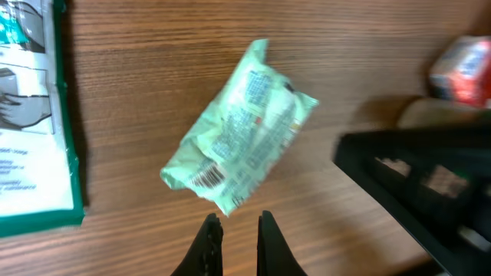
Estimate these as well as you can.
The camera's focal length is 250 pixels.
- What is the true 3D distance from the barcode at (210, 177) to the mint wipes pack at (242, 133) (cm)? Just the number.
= 3.9
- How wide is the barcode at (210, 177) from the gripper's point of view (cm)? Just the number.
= 1.4
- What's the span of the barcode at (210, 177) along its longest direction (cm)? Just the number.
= 2.1
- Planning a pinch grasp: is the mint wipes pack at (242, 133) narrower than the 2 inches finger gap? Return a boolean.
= False
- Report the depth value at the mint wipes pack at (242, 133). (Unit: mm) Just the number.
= 178
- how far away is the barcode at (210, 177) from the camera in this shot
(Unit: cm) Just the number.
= 17.6
